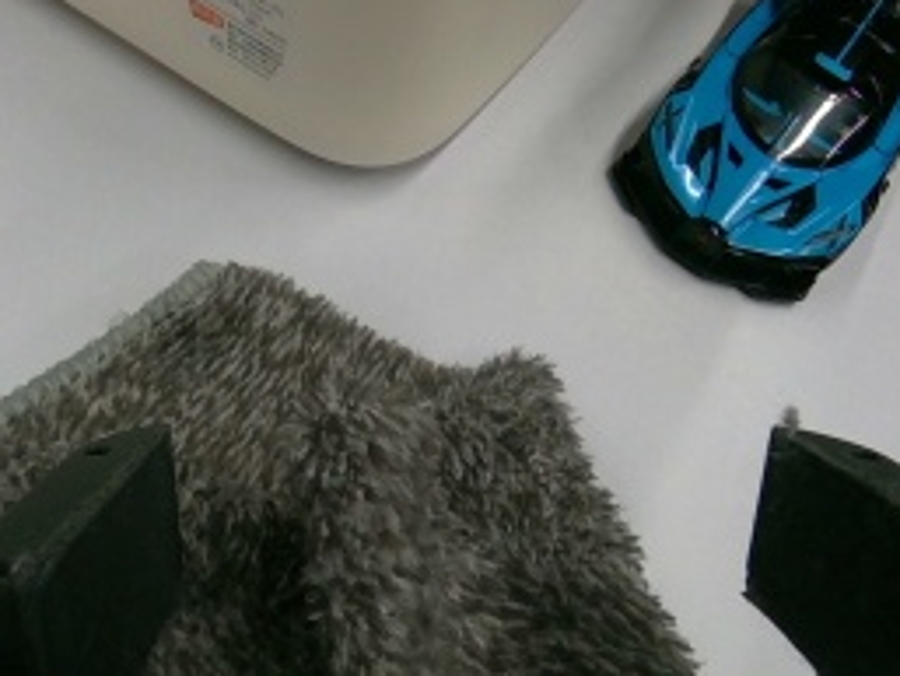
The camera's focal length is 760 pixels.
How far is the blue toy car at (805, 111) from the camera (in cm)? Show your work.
Real size ≈ 6.2 cm
Opposite edges: (716, 47), (887, 169)
Size in the image = √((887 - 716)² + (169 - 47)²) = 210 px
Depth = focal length · real size / size in the image = 760 · 6.2 / 210 = 22.4 cm
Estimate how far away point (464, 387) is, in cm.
14.4
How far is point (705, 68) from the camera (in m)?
0.23
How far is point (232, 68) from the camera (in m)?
0.19
